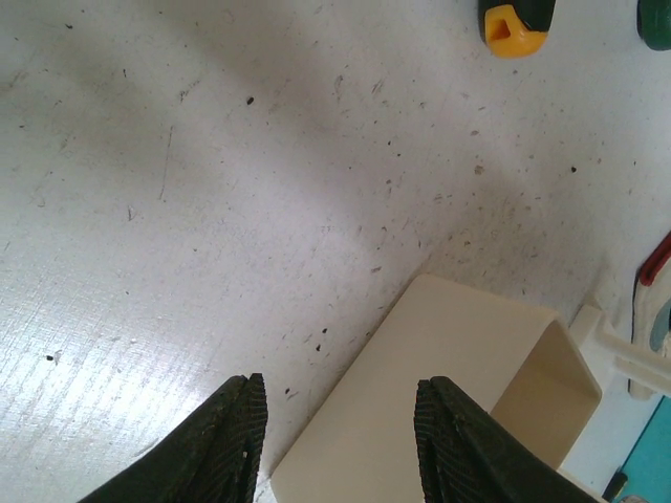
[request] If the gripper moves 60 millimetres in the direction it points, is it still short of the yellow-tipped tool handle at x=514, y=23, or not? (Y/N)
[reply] Y.
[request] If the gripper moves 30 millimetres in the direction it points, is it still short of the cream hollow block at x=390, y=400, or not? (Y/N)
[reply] Y.
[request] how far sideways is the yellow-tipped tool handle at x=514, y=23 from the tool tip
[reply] Right: 67 millimetres.
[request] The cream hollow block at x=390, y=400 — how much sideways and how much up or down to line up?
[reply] Right: 19 millimetres, down: 60 millimetres.
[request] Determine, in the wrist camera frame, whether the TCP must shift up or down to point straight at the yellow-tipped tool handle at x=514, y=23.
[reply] Up.
